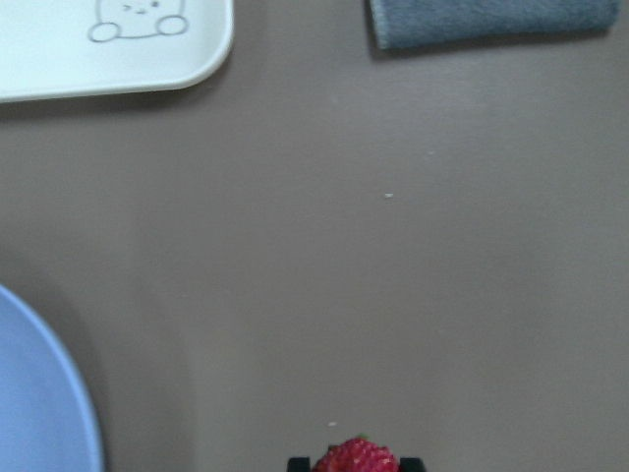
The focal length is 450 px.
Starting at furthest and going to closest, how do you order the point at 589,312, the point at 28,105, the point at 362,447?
the point at 28,105, the point at 589,312, the point at 362,447

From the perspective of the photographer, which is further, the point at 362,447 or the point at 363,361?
the point at 363,361

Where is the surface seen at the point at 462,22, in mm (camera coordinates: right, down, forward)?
(74, -107, 228)

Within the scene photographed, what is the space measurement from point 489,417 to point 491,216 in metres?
0.097

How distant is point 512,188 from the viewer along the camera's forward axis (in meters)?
0.226

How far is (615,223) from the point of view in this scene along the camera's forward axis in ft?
0.717

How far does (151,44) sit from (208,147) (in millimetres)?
66

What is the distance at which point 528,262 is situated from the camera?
8.71 inches

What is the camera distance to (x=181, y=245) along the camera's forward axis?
0.242 meters

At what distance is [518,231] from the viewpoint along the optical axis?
223 mm

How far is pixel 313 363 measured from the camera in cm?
22.8

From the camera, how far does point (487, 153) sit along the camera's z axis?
0.229 m

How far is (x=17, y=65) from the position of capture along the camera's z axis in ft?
0.849

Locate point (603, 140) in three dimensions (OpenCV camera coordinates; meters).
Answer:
(0.143, -0.047, 0.223)

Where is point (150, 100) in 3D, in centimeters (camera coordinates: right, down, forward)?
(-9.1, -7.4, 25.2)

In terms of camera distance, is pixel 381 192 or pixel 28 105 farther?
pixel 28 105

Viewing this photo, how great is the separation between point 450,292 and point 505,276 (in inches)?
1.08

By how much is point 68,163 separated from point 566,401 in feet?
0.939

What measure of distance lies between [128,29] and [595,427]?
1.028ft

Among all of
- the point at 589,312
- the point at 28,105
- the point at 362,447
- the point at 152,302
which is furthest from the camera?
the point at 28,105

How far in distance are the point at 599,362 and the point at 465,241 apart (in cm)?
8.3

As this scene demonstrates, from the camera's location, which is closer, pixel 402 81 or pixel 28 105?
pixel 402 81

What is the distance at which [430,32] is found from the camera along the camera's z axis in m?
0.230
